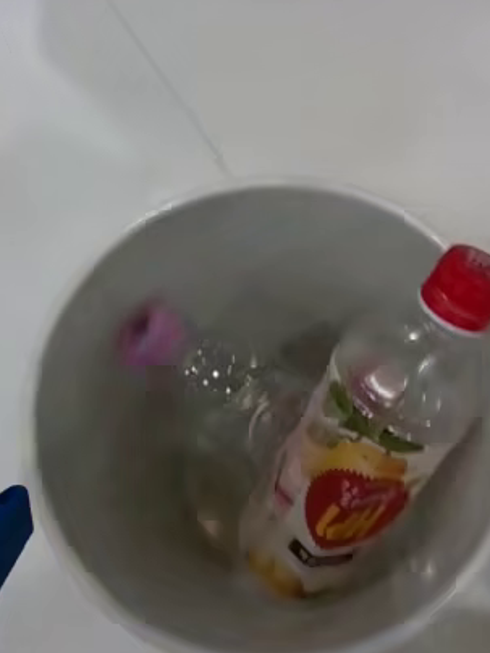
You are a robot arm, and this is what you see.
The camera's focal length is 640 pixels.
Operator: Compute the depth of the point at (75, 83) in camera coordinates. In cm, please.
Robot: 64
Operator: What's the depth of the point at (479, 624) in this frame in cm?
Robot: 43
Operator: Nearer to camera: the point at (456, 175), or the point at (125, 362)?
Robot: point at (125, 362)
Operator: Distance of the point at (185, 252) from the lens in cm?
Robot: 32
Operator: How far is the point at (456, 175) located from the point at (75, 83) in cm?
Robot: 38
